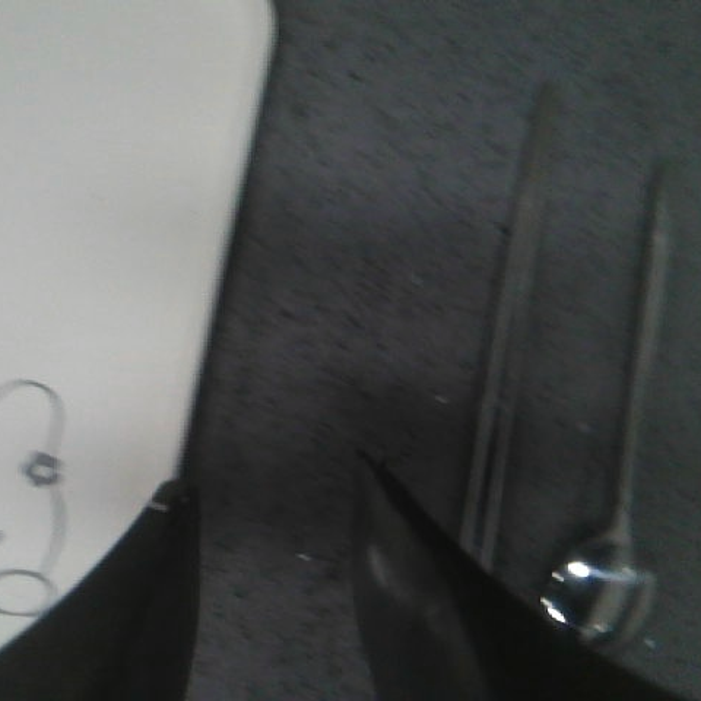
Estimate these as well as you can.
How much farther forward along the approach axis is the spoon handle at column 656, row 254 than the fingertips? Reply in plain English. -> Something like 0.162 metres.
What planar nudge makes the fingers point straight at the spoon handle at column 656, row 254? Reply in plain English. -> It needs 0.138 metres right and 0.005 metres up.
